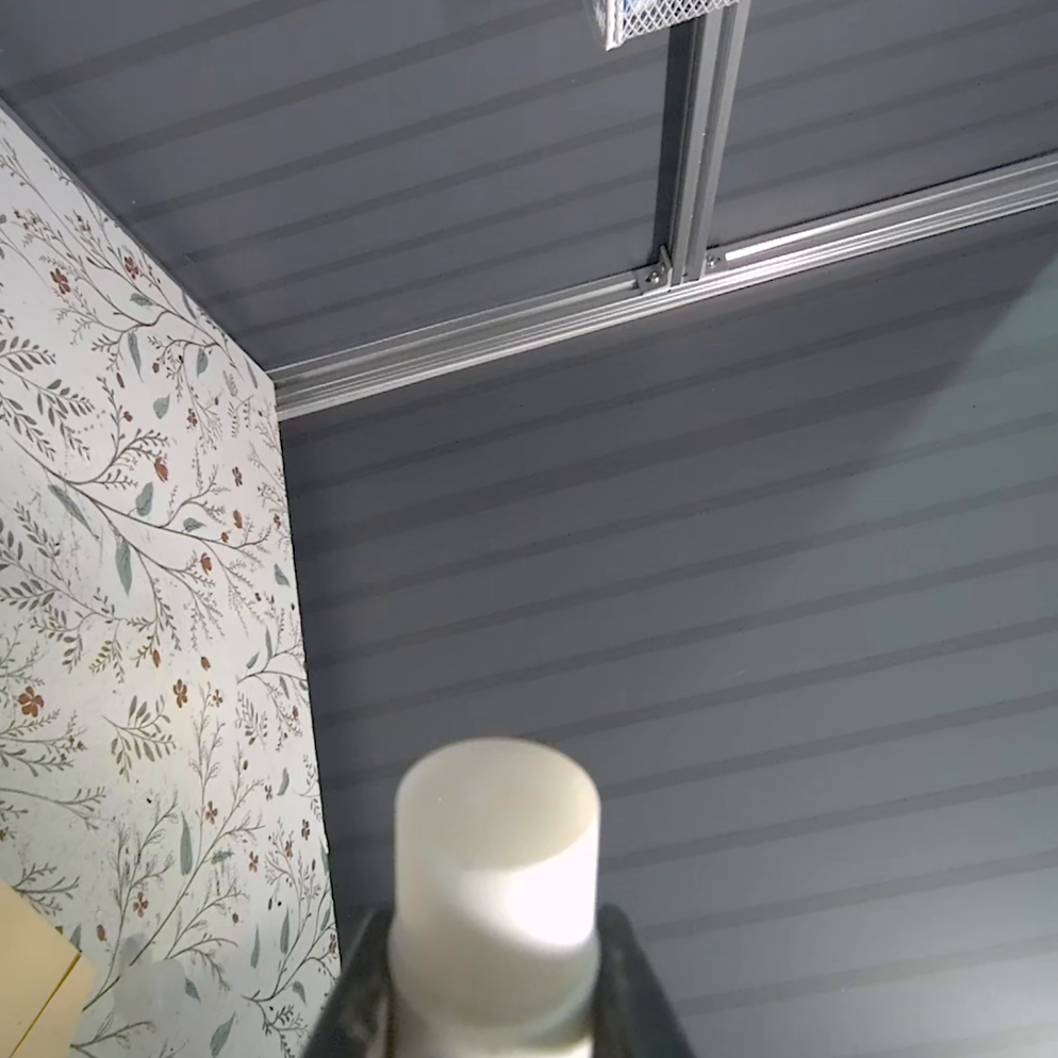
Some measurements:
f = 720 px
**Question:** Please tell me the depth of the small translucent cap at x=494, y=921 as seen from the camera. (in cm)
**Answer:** 7.4 cm.

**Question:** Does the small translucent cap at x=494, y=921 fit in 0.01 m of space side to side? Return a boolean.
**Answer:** False

